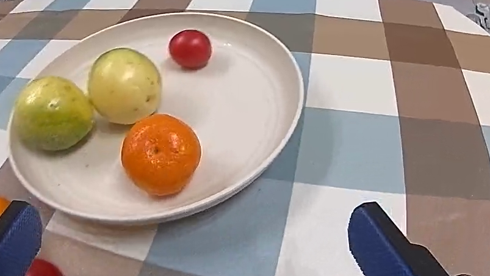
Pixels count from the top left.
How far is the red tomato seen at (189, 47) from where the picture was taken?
271 millimeters.
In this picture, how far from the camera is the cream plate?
250 millimeters.
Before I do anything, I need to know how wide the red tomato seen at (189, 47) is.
31 millimeters.
